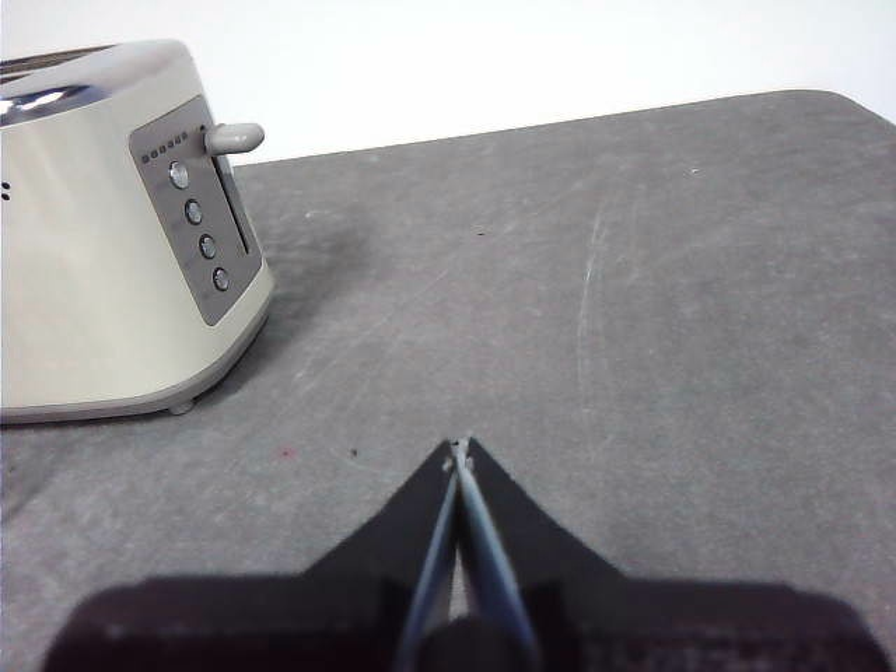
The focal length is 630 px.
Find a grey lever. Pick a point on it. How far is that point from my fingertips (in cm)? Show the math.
Where the fingertips would meet: pixel (464, 485), depth: about 12.3 cm
Grey lever: pixel (234, 137), depth: about 35.2 cm
Ahead = object depth - fingertip depth = 35.2 - 12.3 = 22.9 cm
Right of the fingertips: about -12.6 cm
Down from the fingertips: about -13.9 cm
Straight-line distance = sqrt(ahead^2 + right^2 + down^2) = sqrt(22.9^2 + (-12.6)^2 + (-13.9)^2) = 29.6 cm
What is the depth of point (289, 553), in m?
0.27
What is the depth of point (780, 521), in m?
0.25
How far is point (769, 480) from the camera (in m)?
0.27
